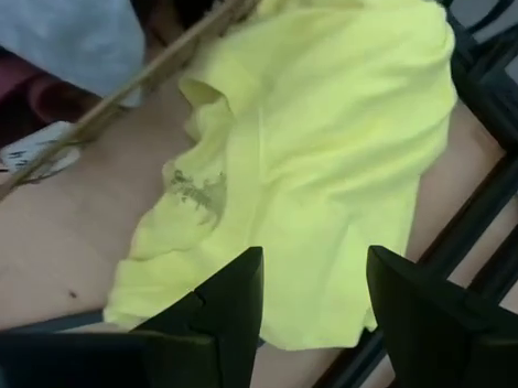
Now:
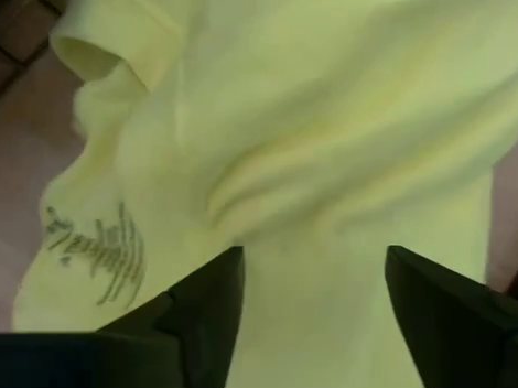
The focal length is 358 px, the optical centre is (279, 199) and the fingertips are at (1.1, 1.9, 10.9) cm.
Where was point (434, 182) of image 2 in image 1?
[382, 182]
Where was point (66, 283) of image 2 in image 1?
[182, 211]
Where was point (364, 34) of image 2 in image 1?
[356, 103]
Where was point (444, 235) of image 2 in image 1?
[385, 215]
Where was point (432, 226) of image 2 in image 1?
[377, 207]
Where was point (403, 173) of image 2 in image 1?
[367, 175]
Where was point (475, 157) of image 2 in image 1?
[405, 171]
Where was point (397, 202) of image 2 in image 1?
[363, 190]
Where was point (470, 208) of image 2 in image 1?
[399, 201]
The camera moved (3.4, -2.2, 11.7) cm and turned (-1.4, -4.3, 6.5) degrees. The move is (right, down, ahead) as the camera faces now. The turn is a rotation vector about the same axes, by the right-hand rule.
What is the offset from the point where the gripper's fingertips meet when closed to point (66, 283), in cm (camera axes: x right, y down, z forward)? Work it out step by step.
Match in image 1: (182, 211)
Lens distortion: small
Corrected for the turn = (182, 211) rotated by (1.4, 4.3, -6.5) degrees = (212, 211)
Disparity in x = 212 - 66 = 146 px
Pixels from centre = 212 - 279 = -67 px
Depth = (focal length * move right - pixels from centre * move ahead) / disparity = (358 * 3.4 - (-67) * 11.7) / 146 = (1217.2 - (-783.9)) / 146 = 2001.1 / 146 = 13.7 cm
Right of the camera = (x - centre x) * depth / focal length = (66 - 279) * 13.7 / 358 = -8.2 cm
Down from the camera = (y - centre y) * depth / focal length = (283 - 199) * 13.7 / 358 = 3.2 cm
From the fingertips = (right, down, depth) - fingertips = (-8.2, 3.2, 13.7) - (1.1, 1.9, 10.9) = (-9.3, 1.3, 2.8) cm
Is that point where the fingertips would close? no
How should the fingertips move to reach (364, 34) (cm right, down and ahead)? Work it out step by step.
Match in image 1: (356, 103)
Lens distortion: small
Corrected for the turn = (356, 103) rotated by (1.4, 4.3, -6.5) degrees = (373, 82)
Disparity in y = 82 - 34 = 48 px
Pixels from centre = 82 - 199 = -117 px
Depth = (focal length * move down - pixels from centre * move ahead) / disparity = (358 * (-2.2) - (-117) * 11.7) / 48 = (-787.6 - (-1368.9)) / 48 = 581.3 / 48 = 12.1 cm
Right of the camera = (x - centre x) * depth / focal length = (364 - 279) * 12.1 / 358 = 2.9 cm
Down from the camera = (y - centre y) * depth / focal length = (34 - 199) * 12.1 / 358 = -5.6 cm
From the fingertips = (right, down, depth) - fingertips = (2.9, -5.6, 12.1) - (1.1, 1.9, 10.9) = (1.8, -7.5, 1.2) cm
Is that point where the fingertips would close? no
